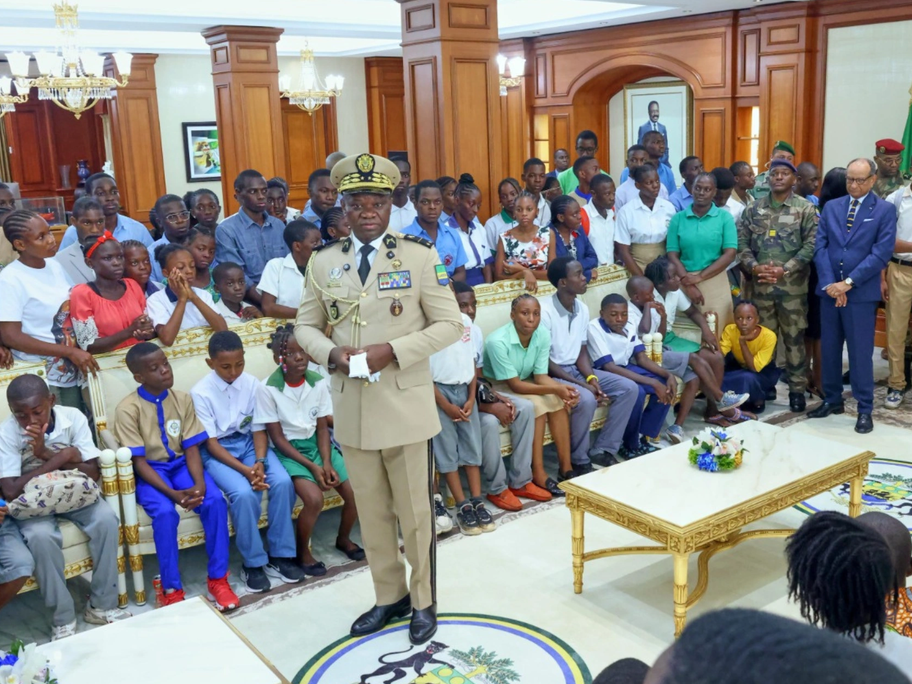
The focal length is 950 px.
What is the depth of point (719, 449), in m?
4.066
